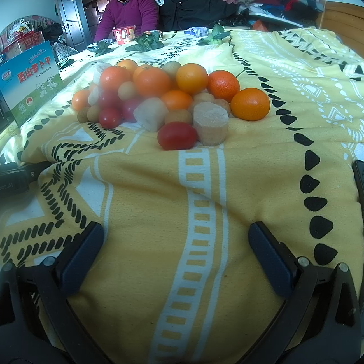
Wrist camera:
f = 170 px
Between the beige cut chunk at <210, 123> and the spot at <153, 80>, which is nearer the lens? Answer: The beige cut chunk at <210, 123> sits closer.
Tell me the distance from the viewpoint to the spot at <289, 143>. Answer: The camera is 11cm from the spot at <289, 143>.
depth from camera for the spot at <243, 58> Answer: It's 31cm away.
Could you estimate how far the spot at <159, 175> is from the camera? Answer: Estimated at 11cm.
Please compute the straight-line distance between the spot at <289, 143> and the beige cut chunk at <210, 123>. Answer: Around 6cm.
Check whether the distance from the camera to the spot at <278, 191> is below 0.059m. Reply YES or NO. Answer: NO
